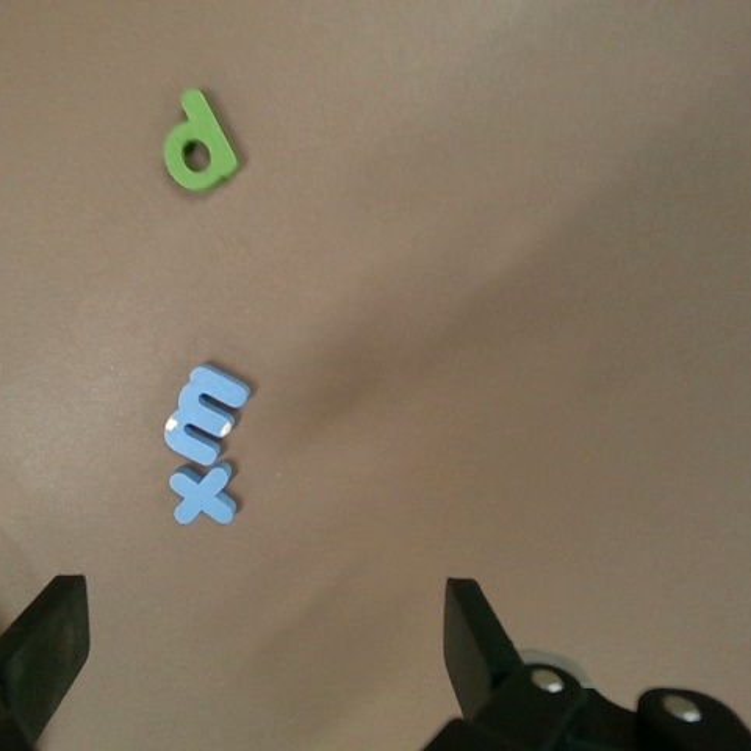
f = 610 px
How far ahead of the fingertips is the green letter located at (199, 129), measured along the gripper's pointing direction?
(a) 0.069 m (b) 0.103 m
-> (a)
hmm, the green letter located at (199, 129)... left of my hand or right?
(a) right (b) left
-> (b)
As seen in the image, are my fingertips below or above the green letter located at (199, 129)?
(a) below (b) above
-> (a)
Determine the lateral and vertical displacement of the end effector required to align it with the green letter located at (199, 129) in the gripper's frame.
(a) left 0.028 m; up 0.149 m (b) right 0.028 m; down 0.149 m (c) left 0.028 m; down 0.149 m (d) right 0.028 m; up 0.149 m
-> (a)
